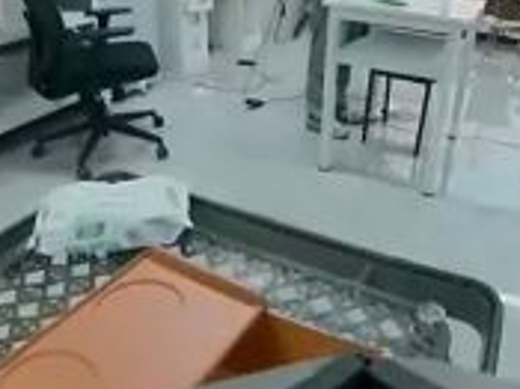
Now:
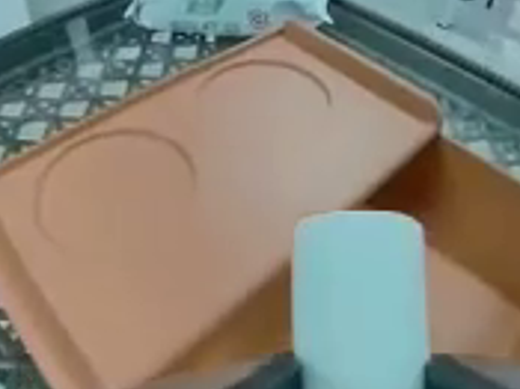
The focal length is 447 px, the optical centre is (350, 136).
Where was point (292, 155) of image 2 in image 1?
[161, 350]
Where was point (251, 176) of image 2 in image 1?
[134, 370]
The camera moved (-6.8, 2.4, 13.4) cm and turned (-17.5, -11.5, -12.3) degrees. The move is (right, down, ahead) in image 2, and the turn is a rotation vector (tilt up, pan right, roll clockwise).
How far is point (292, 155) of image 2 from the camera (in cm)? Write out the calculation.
Match in image 1: (161, 350)
Lens distortion: too large to triangulate
Depth ≈ 23.5 cm
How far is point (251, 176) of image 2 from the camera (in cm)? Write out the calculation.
Match in image 1: (134, 370)
Lens distortion: too large to triangulate
Depth ≈ 22.1 cm
